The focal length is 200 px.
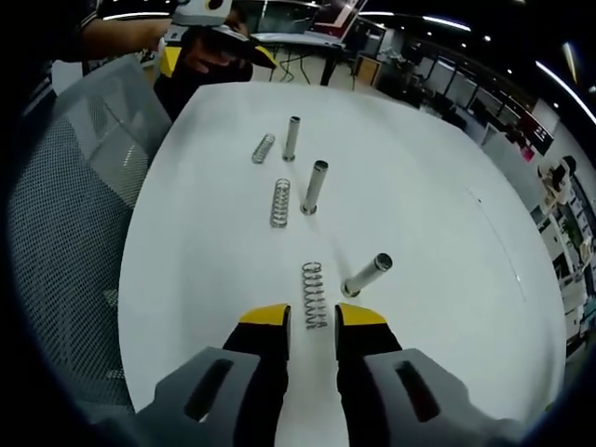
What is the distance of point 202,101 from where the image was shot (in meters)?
0.336

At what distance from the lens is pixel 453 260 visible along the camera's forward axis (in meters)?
0.196

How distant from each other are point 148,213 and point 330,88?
1.942ft

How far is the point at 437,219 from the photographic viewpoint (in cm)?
23.4

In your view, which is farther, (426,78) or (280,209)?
(426,78)

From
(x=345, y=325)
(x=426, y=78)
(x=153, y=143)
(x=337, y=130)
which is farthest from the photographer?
(x=426, y=78)

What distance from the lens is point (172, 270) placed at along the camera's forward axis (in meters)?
0.134

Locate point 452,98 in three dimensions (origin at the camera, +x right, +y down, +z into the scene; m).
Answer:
(3.668, -3.087, 3.155)

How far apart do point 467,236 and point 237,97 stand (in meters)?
0.521

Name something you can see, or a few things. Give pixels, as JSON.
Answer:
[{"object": "mesh chair", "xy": [65, 214]}]

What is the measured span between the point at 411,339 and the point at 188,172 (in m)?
0.292

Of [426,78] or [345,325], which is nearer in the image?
[345,325]

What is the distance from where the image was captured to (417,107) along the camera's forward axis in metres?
3.871

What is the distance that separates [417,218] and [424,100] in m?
5.450

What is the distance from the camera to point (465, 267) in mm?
192

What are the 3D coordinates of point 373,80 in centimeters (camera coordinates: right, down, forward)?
(168.5, -347.0, 373.1)

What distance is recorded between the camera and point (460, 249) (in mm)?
210

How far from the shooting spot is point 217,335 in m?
0.114
